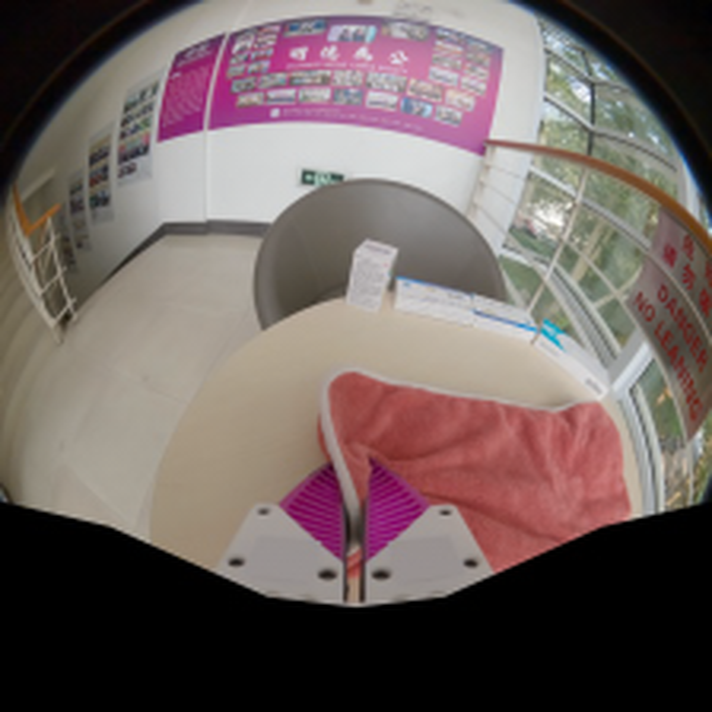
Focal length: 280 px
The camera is 201 mm above the work surface.
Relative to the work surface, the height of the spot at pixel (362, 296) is 20 mm.
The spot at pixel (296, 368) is 0 mm above the work surface.
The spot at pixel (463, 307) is 19 mm above the work surface.
